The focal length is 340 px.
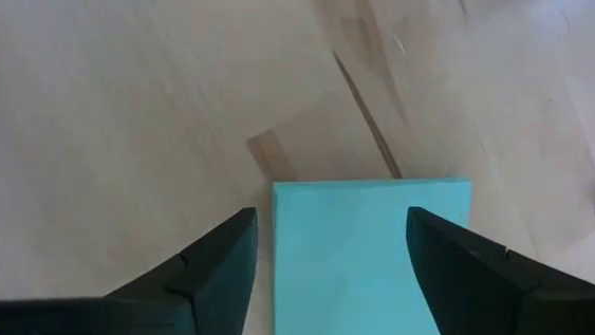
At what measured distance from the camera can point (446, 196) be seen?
0.133 metres

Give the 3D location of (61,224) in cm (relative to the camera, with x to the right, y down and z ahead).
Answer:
(-8.2, 2.0, 12.2)

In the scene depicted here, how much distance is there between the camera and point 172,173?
0.410 feet

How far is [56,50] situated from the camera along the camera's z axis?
0.116 m

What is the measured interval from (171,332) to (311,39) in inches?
4.22

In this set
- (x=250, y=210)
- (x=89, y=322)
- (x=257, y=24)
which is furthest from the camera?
(x=257, y=24)

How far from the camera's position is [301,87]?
0.128m

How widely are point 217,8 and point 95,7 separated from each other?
4.0cm

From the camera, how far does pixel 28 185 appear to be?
11.9cm

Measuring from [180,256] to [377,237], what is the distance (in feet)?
0.267

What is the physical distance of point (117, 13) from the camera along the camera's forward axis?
0.117m

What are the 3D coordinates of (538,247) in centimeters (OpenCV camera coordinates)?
(10.9, 3.6, 15.1)

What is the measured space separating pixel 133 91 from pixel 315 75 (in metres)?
0.064

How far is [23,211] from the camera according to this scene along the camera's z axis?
0.120 meters

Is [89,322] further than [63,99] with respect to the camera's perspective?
No

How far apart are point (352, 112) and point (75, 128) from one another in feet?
0.321

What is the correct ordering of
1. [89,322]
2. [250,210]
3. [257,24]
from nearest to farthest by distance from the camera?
[89,322] < [250,210] < [257,24]

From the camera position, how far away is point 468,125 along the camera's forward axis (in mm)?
139

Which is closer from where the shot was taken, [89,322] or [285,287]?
[89,322]

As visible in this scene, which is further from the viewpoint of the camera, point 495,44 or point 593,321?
point 495,44

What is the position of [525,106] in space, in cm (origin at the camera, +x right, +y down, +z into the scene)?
(9.7, -2.6, 14.2)

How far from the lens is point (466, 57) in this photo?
135 mm

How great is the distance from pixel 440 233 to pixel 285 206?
2.18 inches
